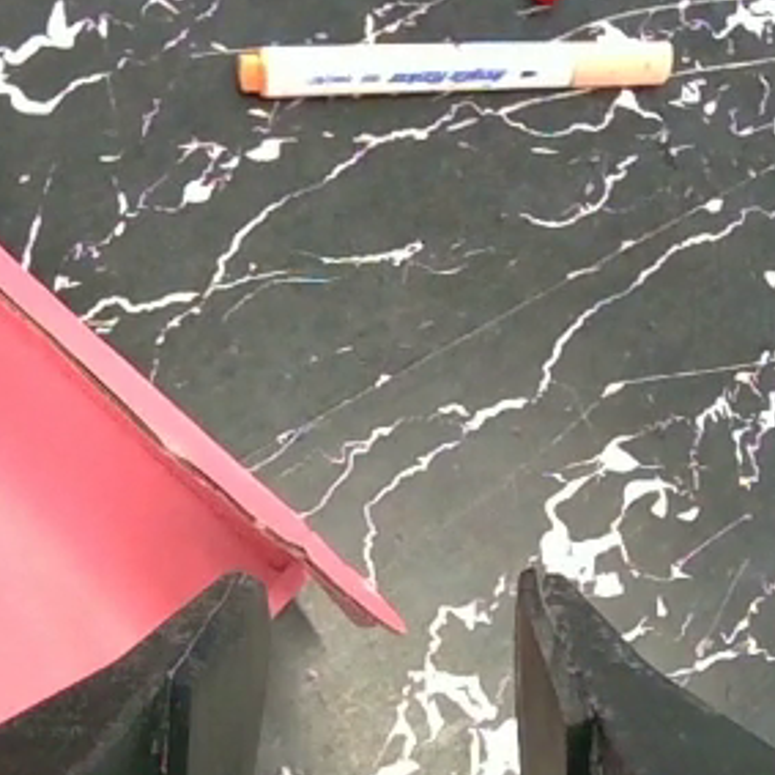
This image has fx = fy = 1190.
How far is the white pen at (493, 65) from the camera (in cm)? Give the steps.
Real size ≈ 12.2 cm
Endpoints: (239, 73), (671, 60)
Size in pixels = √((671 - 239)² + (73 - 60)²) = 432 px
Distance from the camera = focal length × real size / size in pixels = 1190 × 12.2 / 432 = 33.6 cm
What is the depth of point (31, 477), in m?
0.283
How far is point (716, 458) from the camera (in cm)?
32.5
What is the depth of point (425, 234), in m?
0.321
